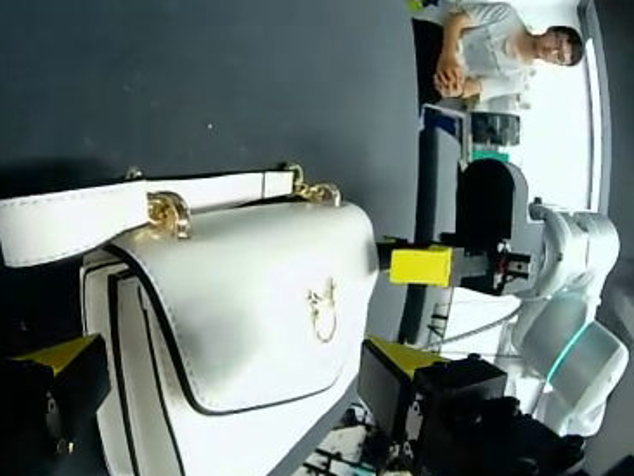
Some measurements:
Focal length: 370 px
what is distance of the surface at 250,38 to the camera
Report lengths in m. Around 0.195 m.
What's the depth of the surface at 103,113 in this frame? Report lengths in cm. 11.9 cm or so.
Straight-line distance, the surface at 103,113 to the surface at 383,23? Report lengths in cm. Around 46.4 cm.
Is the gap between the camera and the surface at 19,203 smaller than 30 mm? no
